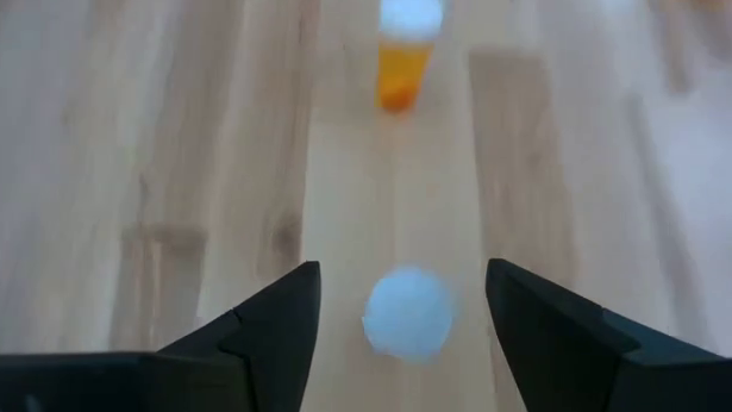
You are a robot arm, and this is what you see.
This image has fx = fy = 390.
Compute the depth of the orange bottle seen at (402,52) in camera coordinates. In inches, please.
About 6.4 inches.

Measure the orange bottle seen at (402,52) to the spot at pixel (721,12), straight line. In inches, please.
About 9.4 inches, straight-line.

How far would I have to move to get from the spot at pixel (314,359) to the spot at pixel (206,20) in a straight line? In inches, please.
Estimated: 7.7 inches.

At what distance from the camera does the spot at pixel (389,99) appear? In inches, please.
The camera is 7.9 inches from the spot at pixel (389,99).

